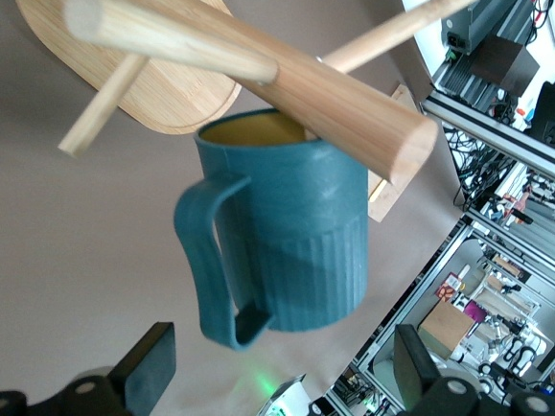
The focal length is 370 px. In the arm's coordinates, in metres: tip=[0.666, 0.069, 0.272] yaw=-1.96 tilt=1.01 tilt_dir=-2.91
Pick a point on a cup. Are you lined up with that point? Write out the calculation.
Cup: pixel (289, 234)
Where the gripper would land if it went straight down: (248, 289)
Gap right in the picture: about 0.021 m
Gap up in the picture: about 0.032 m
Picture right, in the arm's axes = (cos(yaw), sin(yaw)) = (cos(-1.96), sin(-1.96)) = (-0.379, -0.925)
Picture up, in the arm's axes = (-sin(yaw), cos(yaw)) = (0.925, -0.379)
Move = gap right * picture right + gap up * picture up = 0.021 * (-0.379, -0.925) + 0.032 * (0.925, -0.379) = (0.022, -0.032) m
New position = tip + move = (0.666, 0.069) + (0.022, -0.032) = (0.688, 0.037) m
Distance to move = sqrt(0.022^2 + (-0.032)^2) = 0.039 m
Lined up (within 0.02 m)? 0.039 >= 0.02, so no
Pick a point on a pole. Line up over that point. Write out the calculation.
Pole: pixel (289, 80)
Where the gripper would land if it went straight down: (248, 289)
Gap right in the picture: about 0.042 m
Gap up in the picture: about 0.091 m
Picture right, in the arm's axes = (cos(yaw), sin(yaw)) = (cos(-1.96), sin(-1.96)) = (-0.379, -0.925)
Picture up, in the arm's axes = (-sin(yaw), cos(yaw)) = (0.925, -0.379)
Move = gap right * picture right + gap up * picture up = 0.042 * (-0.379, -0.925) + 0.091 * (0.925, -0.379) = (0.068, -0.073) m
New position = tip + move = (0.666, 0.069) + (0.068, -0.073) = (0.734, -0.004) m
Distance to move = sqrt(0.068^2 + (-0.073)^2) = 0.100 m
Lined up before the move (within 0.02 m)? 0.100 >= 0.02, so no
